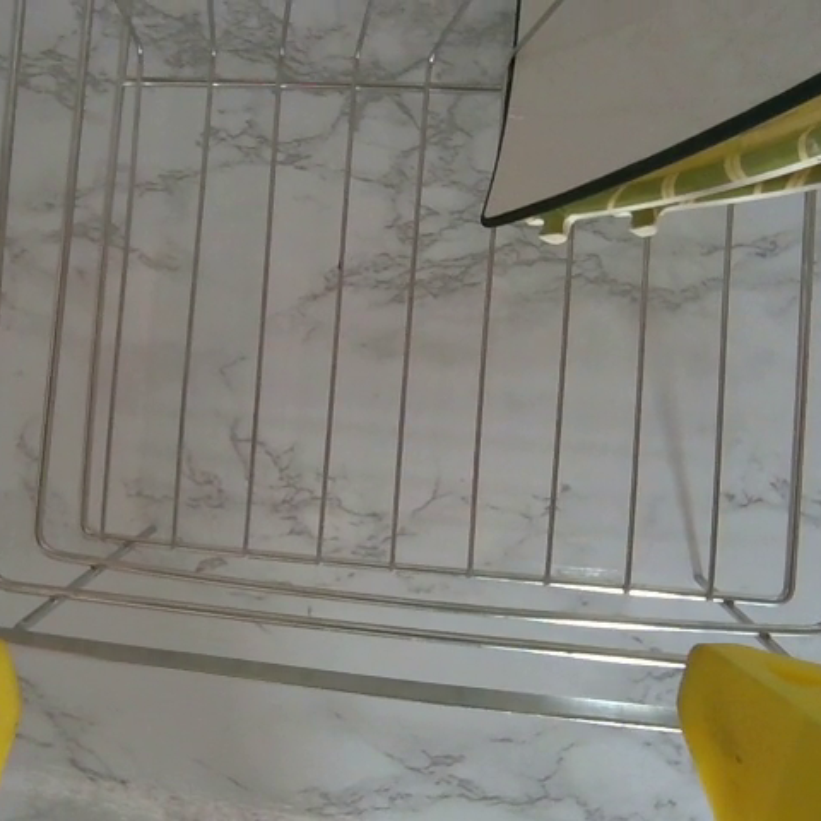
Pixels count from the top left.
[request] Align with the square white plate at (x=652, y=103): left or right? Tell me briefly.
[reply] Right, as far as I can tell.
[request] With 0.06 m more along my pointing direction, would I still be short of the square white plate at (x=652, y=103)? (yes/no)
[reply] Yes
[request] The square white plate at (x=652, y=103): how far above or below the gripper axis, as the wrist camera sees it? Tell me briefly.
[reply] Jog 0.073 m up.
